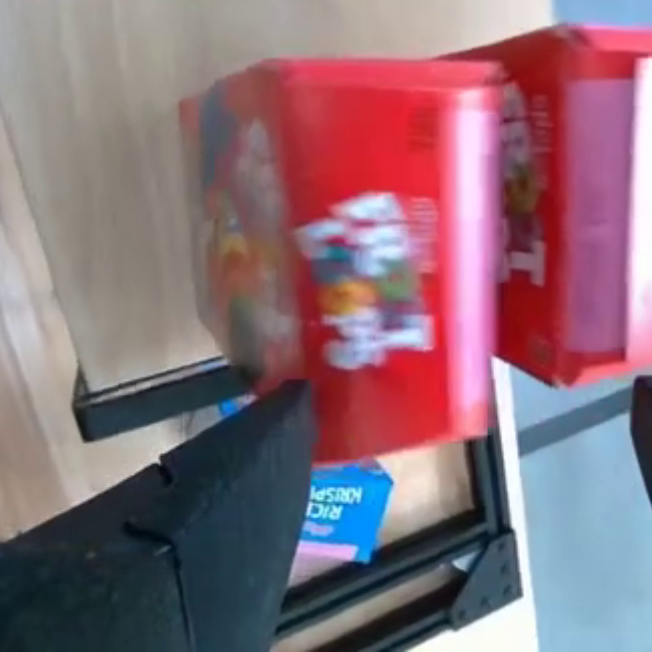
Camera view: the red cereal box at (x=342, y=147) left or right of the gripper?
left
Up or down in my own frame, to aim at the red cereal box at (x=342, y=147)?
up
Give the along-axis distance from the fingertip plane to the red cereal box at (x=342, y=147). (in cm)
roughly 0.9 cm
